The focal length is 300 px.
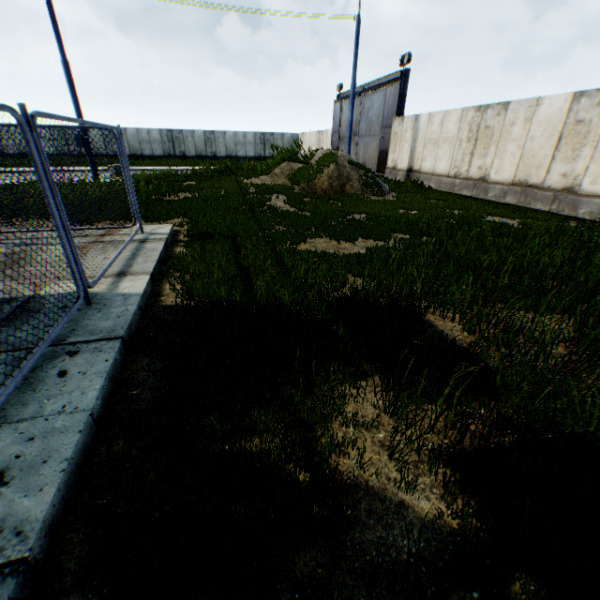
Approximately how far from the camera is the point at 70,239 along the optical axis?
3.54 metres

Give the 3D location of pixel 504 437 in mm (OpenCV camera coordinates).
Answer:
(1652, 1108, 2420)

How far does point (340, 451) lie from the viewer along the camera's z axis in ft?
7.36

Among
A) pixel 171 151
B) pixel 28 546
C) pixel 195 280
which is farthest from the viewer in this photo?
pixel 171 151

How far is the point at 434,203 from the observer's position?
1185 cm

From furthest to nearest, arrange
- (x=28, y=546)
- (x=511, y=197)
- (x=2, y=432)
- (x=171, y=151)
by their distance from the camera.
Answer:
(x=171, y=151) > (x=511, y=197) > (x=2, y=432) > (x=28, y=546)

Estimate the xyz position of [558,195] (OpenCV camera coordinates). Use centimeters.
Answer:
(893, -362, 1038)

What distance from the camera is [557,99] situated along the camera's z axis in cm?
1013

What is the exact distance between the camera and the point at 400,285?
15.2ft

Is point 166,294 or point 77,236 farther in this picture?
point 77,236

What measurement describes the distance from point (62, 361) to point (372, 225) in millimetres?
7613

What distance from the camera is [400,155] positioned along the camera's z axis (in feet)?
61.4

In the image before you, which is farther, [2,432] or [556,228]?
[556,228]

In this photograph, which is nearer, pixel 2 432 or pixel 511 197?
pixel 2 432

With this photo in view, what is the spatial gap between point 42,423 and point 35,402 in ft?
0.96

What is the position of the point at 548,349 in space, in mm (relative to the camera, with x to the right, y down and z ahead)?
(2565, 507, 3092)

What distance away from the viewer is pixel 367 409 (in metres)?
2.68

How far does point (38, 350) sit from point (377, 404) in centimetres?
314

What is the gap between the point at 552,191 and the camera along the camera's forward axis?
10555mm

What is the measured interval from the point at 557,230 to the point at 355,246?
618cm

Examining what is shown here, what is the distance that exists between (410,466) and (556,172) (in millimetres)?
12812

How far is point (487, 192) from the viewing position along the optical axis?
13.1 m

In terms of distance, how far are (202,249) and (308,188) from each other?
8328mm
